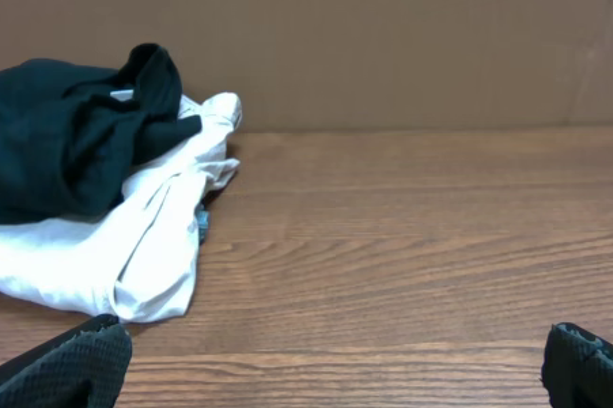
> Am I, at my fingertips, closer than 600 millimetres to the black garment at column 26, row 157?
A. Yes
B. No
A.
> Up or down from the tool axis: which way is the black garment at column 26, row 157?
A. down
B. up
A.
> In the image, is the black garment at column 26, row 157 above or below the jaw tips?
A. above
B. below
A.
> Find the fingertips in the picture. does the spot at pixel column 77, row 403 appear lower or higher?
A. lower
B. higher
A.
